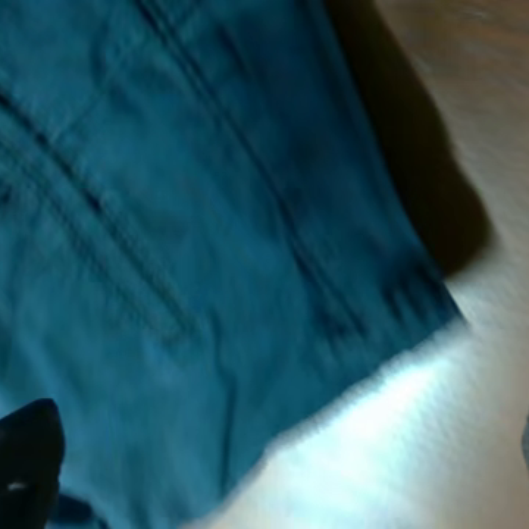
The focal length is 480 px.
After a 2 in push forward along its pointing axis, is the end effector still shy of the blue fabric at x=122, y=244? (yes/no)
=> yes
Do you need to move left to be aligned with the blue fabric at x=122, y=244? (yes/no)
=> yes
